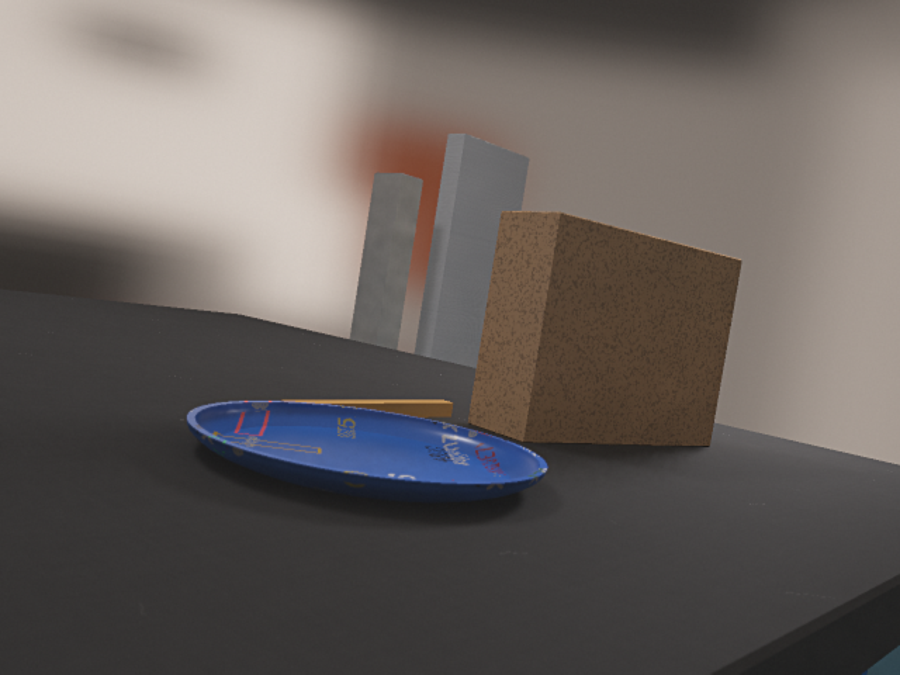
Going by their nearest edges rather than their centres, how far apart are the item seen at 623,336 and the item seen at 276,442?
About 6.7cm

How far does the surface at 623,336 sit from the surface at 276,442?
About 23.8cm

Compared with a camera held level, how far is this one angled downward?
About 3 degrees

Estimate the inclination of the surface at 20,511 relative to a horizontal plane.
About 0 degrees

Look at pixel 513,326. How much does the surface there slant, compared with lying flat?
About 90 degrees

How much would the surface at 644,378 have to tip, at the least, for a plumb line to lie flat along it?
About 0 degrees

